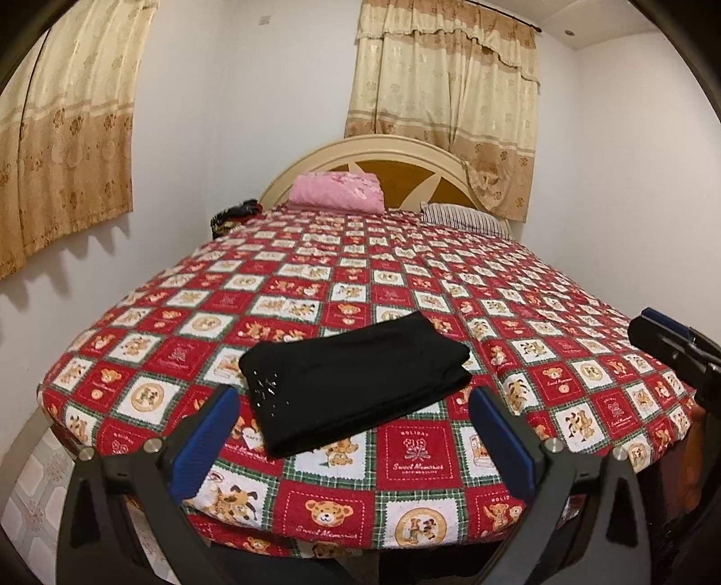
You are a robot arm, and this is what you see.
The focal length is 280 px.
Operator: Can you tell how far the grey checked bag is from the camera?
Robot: Not in frame.
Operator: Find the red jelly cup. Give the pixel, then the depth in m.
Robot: Red jelly cup not visible.
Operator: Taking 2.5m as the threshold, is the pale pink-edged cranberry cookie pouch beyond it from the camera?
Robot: Not found.
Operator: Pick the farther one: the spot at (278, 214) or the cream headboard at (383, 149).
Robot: The cream headboard at (383, 149).
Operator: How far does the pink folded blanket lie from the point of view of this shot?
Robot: 1.50m.
